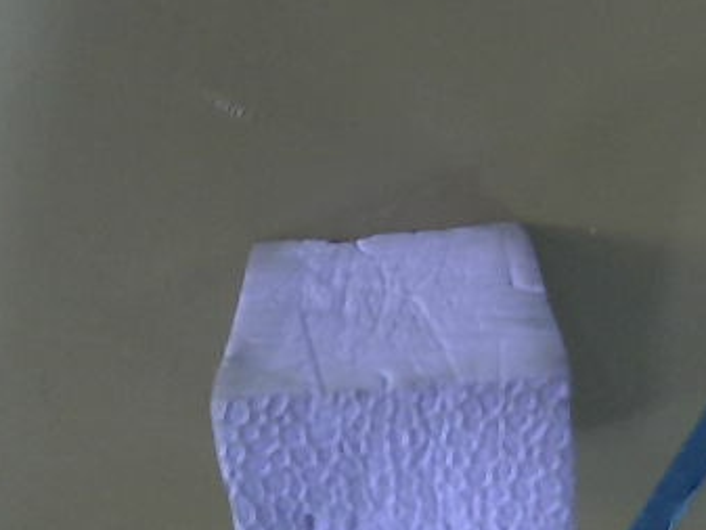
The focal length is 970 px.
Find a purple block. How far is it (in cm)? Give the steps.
Position in the image: (390, 405)
Opposite edges: (219, 457), (568, 434)
Size in the image = sqrt((568 - 219)**2 + (457 - 434)**2) = 350 px
Physical size ~ 5.5 cm
Distance from the camera = focal length * physical size / size in the image = 970 * 5.5 / 350 = 15.2 cm
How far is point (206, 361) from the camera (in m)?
0.22
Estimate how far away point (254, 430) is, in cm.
15.2
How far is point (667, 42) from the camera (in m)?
0.19
